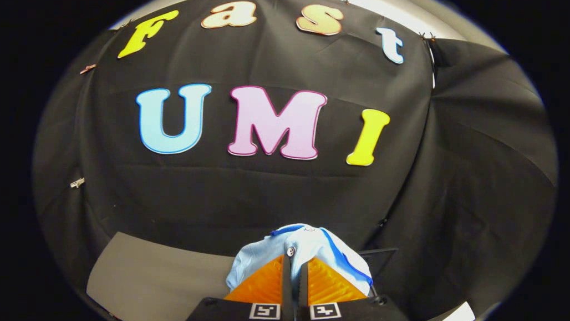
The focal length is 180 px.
<question>How far apart, point to point, are the grey worktop at (160, 279) and the point at (261, 46)?</question>
<answer>They're about 86.6 cm apart.</answer>
<question>Which is the more faraway one, the grey worktop at (160, 279) or the point at (261, 46)?</question>
<answer>I'd go with the point at (261, 46).</answer>
<question>Need depth of the point at (263, 101) from the camera.</question>
<answer>The point at (263, 101) sits about 64.3 cm away.</answer>
<question>What distance separates the point at (193, 115) from the camera?</question>
<answer>About 61.7 cm from the camera.</answer>
<question>How far away does the point at (217, 165) sit from the point where this was shot?</question>
<answer>The camera is 69.8 cm from the point at (217, 165).</answer>
<question>How far do you reckon the point at (217, 165) is from the point at (193, 115)?</question>
<answer>About 25.2 cm.</answer>
<question>Measure the point at (167, 130) to the point at (263, 101), straight line.</question>
<answer>Best guess: 40.4 cm.</answer>
<question>I'd like the distance from the camera to the point at (284, 181).</question>
<answer>Maybe 76.0 cm.</answer>
